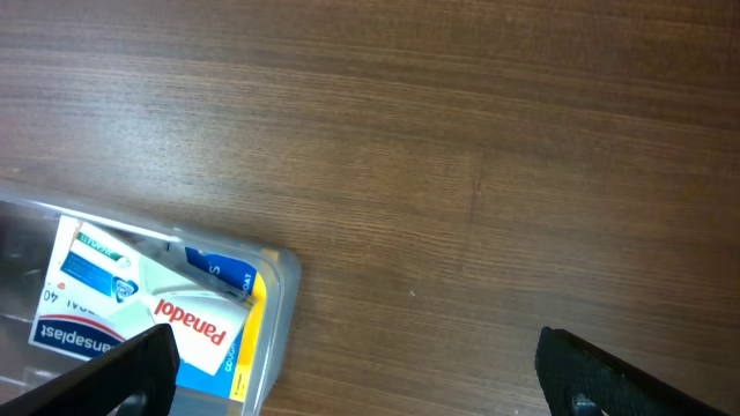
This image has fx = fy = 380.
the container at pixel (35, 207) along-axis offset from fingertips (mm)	210
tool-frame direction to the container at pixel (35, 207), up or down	down
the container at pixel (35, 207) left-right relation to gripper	left
